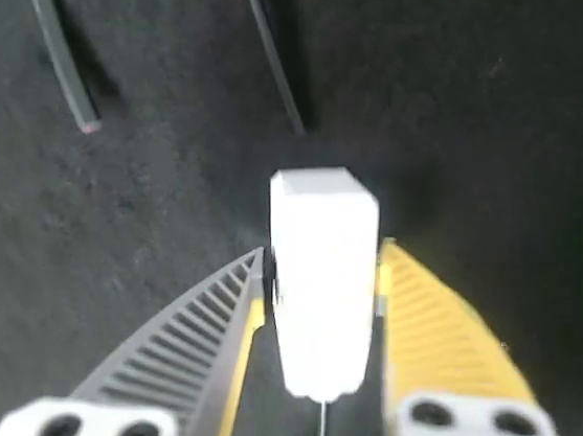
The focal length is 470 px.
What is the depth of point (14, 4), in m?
0.11
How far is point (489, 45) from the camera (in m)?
0.11
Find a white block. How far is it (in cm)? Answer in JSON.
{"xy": [323, 215], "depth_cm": 10.0}
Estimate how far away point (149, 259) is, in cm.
13.6
